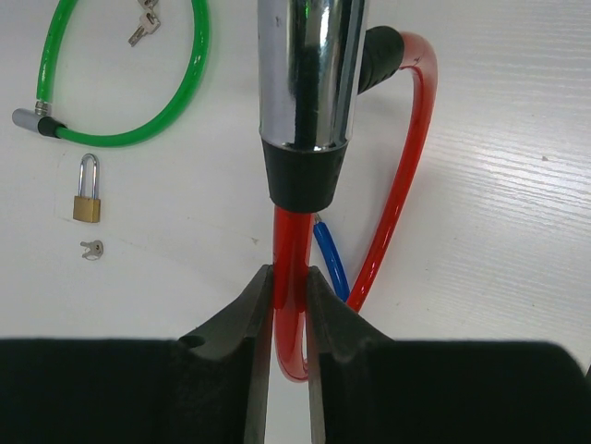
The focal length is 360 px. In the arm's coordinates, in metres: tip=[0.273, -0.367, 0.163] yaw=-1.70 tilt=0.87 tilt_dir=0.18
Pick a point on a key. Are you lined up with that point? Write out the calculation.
Key: at (149, 20)
Going straight down, the gripper lands at: (355, 238)
Gap right in the picture ≈ -0.196 m
Gap up in the picture ≈ 0.200 m
Picture right, in the arm's axes = (cos(yaw), sin(yaw)) = (cos(-1.70), sin(-1.70)) = (-0.129, -0.992)
Picture up, in the arm's axes = (-sin(yaw), cos(yaw)) = (0.992, -0.129)
Move = gap right × picture right + gap up × picture up = -0.196 × (-0.129, -0.992) + 0.200 × (0.992, -0.129) = (0.224, 0.169) m
Target = tip + move = (0.273, -0.367) + (0.224, 0.169) = (0.497, -0.198) m
Length of the move = √(0.224² + 0.169²) = 0.281 m
Lined up (within 0.02 m)? 0.281 ≥ 0.02, so no
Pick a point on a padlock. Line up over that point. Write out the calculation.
Padlock: at (87, 207)
Going straight down, the gripper lands at: (355, 238)
Gap right in the picture ≈ -0.287 m
Gap up in the picture ≈ 0.023 m
Picture right, in the arm's axes = (cos(yaw), sin(yaw)) = (cos(-1.70), sin(-1.70)) = (-0.129, -0.992)
Picture up, in the arm's axes = (-sin(yaw), cos(yaw)) = (0.992, -0.129)
Move = gap right × picture right + gap up × picture up = -0.287 × (-0.129, -0.992) + 0.023 × (0.992, -0.129) = (0.060, 0.282) m
Target = tip + move = (0.273, -0.367) + (0.060, 0.282) = (0.333, -0.085) m
Length of the move = √(0.060² + 0.282²) = 0.288 m
Already lined up (within 0.02 m)? 0.288 ≥ 0.02, so no
